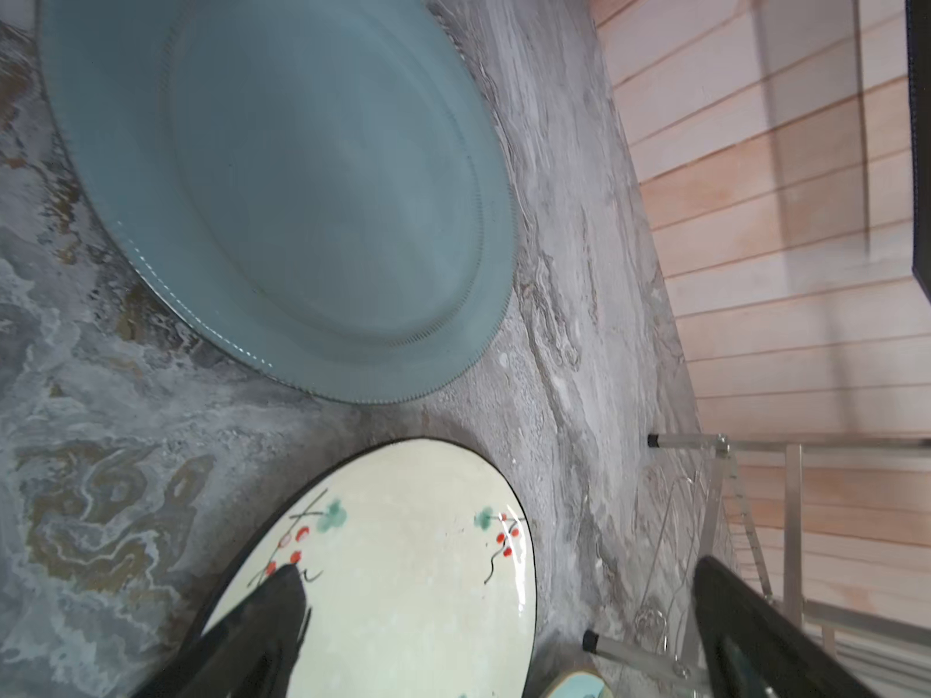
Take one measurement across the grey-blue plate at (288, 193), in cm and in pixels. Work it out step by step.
True size ≈ 21.9 cm
Opposite edges: (90, 202), (515, 202)
Size in pixels = 515 - 90 = 425 px
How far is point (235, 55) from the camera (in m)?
0.16
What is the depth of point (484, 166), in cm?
27.0
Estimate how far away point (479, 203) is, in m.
0.27
